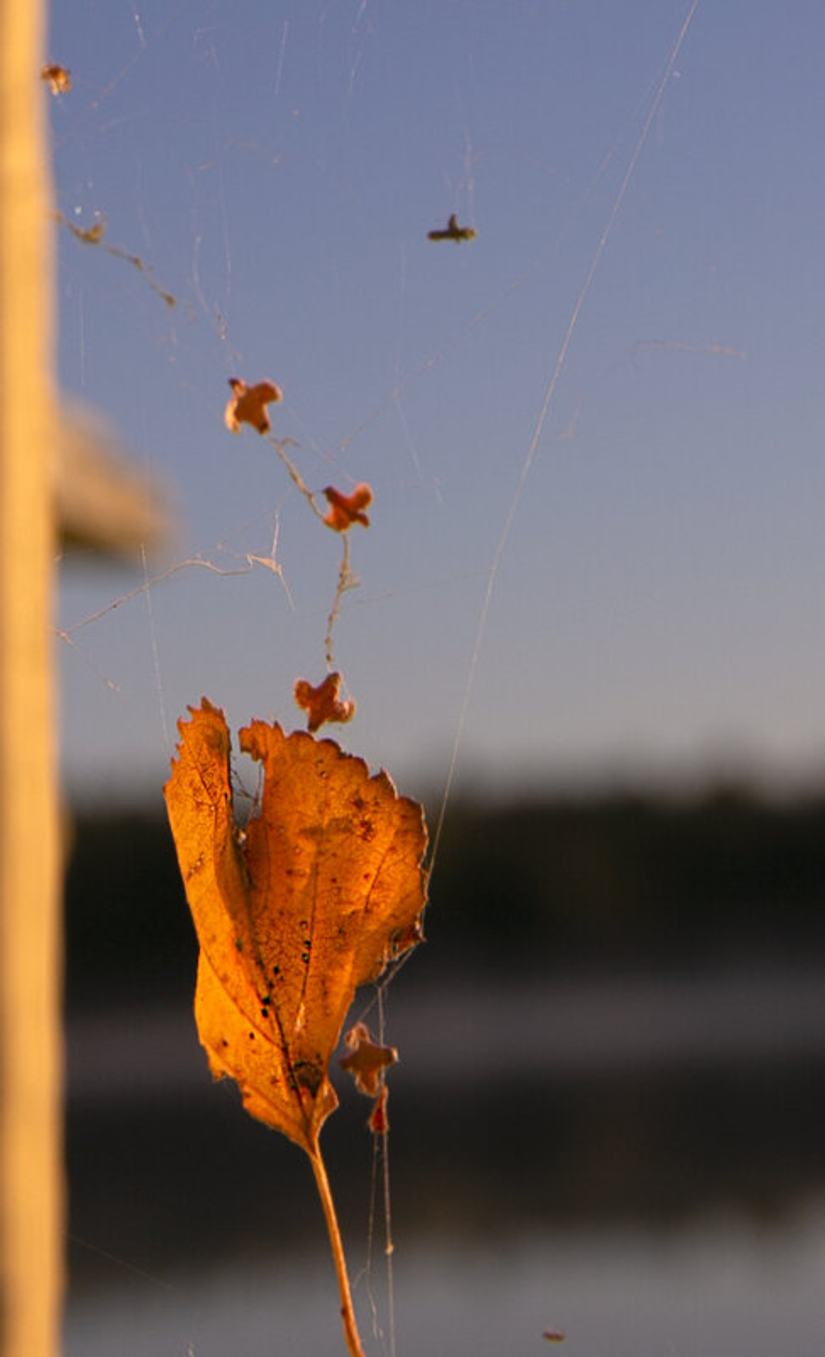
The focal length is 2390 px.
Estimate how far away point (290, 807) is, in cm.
18.3
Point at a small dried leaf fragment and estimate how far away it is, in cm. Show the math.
Position in the image: (290, 905)
Edge pixels: (276, 725), (310, 1156)
Size in pixels = sqrt((310 - 276)**2 + (1156 - 725)**2) = 432 px
True size ~ 3.3 cm
Depth = focal length * true size / size in pixels = 2390 * 3.3 / 432 = 18.3 cm
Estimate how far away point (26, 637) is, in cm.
14.1
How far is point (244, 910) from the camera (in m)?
0.18
